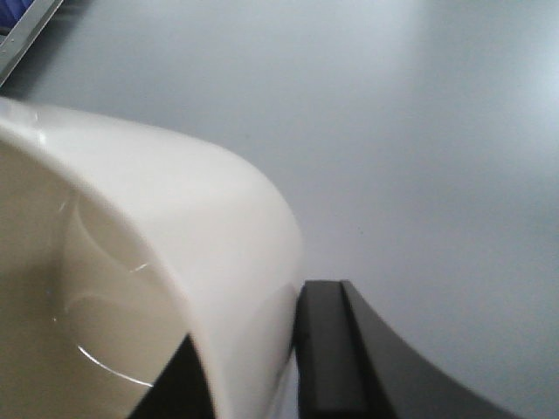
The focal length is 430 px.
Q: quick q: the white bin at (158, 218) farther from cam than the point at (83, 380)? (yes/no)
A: no
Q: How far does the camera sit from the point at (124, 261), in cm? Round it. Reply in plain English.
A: The point at (124, 261) appears at a camera distance of 16cm.
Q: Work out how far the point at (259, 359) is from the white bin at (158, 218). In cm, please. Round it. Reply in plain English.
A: distance from the point at (259, 359) to the white bin at (158, 218) is roughly 3cm
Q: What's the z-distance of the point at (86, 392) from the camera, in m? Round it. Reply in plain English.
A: The point at (86, 392) lies at roughly 0.16m from the camera.
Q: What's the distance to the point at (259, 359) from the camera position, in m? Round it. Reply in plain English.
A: The point at (259, 359) sits 0.09m from the camera.
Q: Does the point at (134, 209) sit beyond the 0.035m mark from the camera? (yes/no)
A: yes
